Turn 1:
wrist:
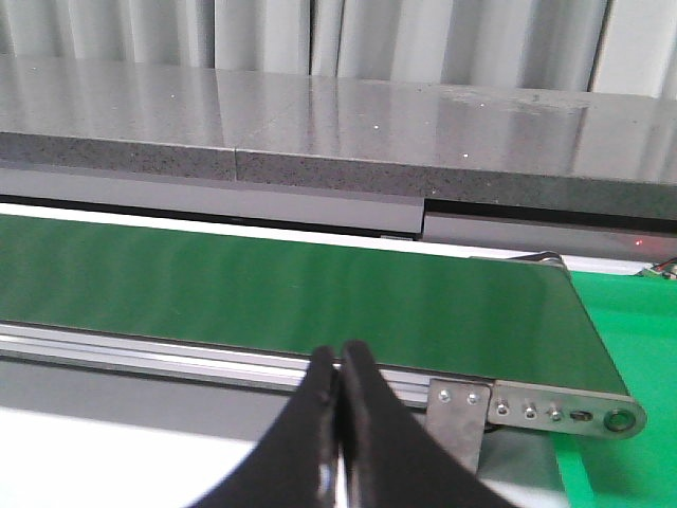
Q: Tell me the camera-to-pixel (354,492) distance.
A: 8.0 cm
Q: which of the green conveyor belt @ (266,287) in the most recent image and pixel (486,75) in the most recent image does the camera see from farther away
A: pixel (486,75) in the most recent image
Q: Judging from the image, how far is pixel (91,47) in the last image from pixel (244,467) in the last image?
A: 144.3 cm
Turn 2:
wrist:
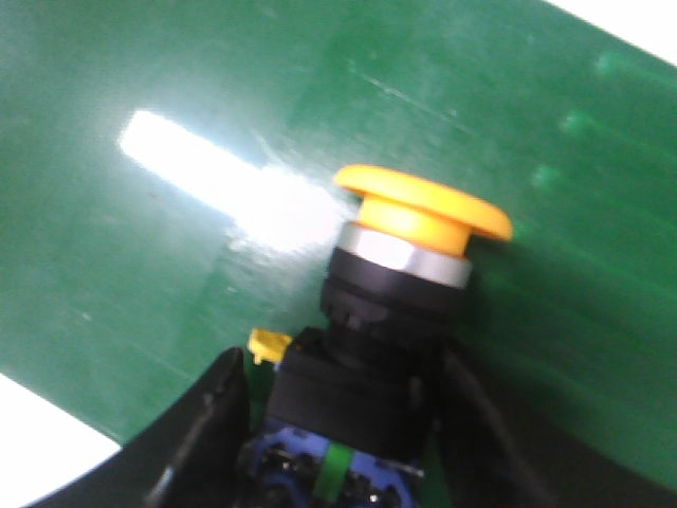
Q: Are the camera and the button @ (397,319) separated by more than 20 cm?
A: no
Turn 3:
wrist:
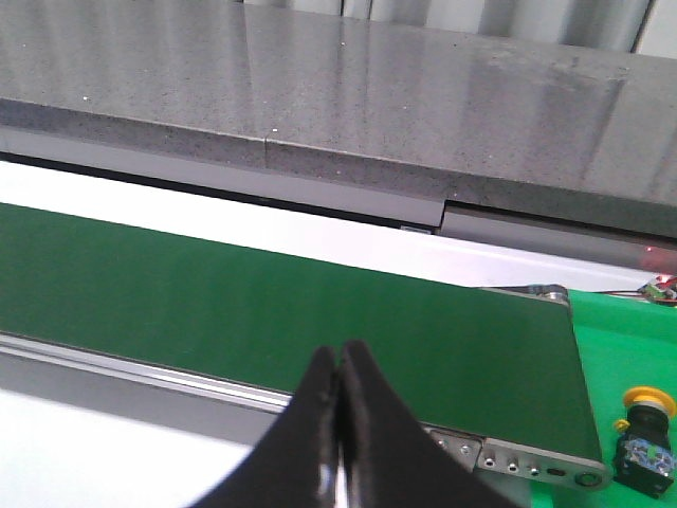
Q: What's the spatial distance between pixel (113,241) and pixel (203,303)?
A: 12.1 cm
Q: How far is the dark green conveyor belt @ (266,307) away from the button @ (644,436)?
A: 30.5 cm
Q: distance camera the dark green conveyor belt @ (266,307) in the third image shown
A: 42.6 cm
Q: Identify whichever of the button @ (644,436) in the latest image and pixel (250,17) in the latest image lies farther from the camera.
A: pixel (250,17) in the latest image
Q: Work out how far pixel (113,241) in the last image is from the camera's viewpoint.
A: 48.0 cm
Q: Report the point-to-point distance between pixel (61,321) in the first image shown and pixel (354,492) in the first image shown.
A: 30.7 cm
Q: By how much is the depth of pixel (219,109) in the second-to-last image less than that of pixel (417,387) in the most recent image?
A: 23.4 cm
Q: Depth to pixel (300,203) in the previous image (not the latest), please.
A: 13.5 cm
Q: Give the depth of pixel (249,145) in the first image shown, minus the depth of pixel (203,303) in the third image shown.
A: 18.9 cm
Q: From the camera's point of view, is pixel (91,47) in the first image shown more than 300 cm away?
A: no
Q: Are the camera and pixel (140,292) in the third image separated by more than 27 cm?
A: yes
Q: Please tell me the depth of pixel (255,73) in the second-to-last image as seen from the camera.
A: 13.7 cm
